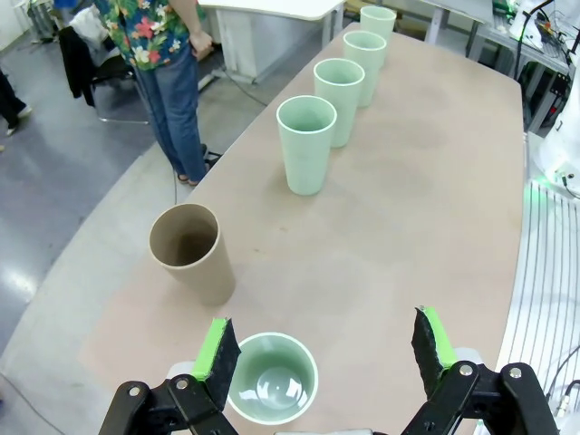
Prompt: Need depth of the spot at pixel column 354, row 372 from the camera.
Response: 1.4 feet.

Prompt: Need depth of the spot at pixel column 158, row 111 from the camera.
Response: 4.3 feet.

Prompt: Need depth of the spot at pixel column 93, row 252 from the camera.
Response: 5.0 feet.

